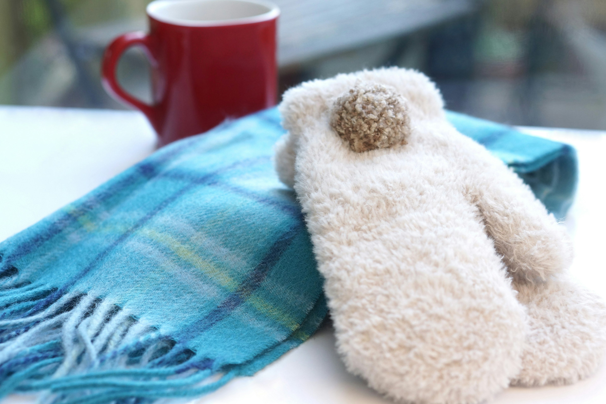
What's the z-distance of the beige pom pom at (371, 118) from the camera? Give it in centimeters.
about 43cm

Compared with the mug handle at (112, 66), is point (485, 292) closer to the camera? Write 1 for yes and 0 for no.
1

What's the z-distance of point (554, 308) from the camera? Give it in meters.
about 0.41m

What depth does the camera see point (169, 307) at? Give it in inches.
about 17in

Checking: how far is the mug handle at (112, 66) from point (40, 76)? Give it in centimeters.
about 21cm

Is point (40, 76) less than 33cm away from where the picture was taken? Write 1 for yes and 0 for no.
0

